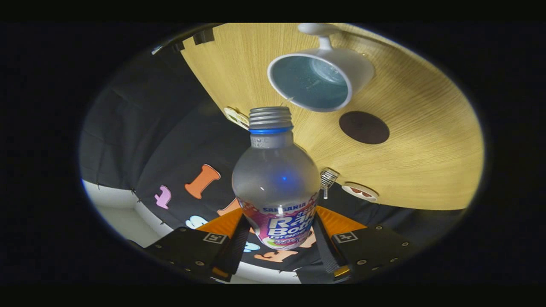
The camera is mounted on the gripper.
Prompt: Is the gap between the camera and the spot at pixel (217, 152) smaller than 100 cm?
A) Yes
B) No
Response: A

Prompt: Is the gap between the camera and the bottle located at (276, 188) smaller than 6 cm?
A) Yes
B) No
Response: B

Prompt: Is the gap between the camera and the spot at pixel (351, 139) smaller than 40 cm?
A) No
B) Yes
Response: B

Prompt: Is the gap between the camera and the spot at pixel (217, 241) smaller than 12 cm?
A) Yes
B) No
Response: A

Prompt: Is the gap between the camera and the spot at pixel (271, 116) smaller than 5.9 cm?
A) No
B) Yes
Response: A

Prompt: Is the gap between the camera and the spot at pixel (359, 98) smaller than 9 cm?
A) No
B) Yes
Response: A

Prompt: how about the spot at pixel (196, 162), is it farther than 100 cm from the camera
A) No
B) Yes
Response: A

